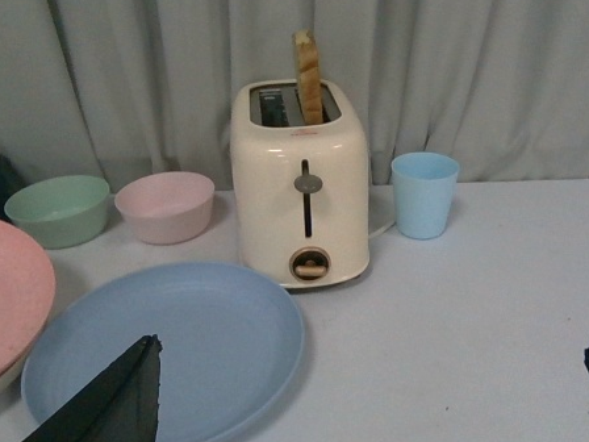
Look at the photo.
Q: How far is the blue plate @ [172, 354] displaced sideways from the gripper fingers?
A: About 13 cm left.
Q: how far up or down should you move the gripper, in its own frame, to line up on the blue plate @ [172, 354]?
A: Around 26 cm down, I think.
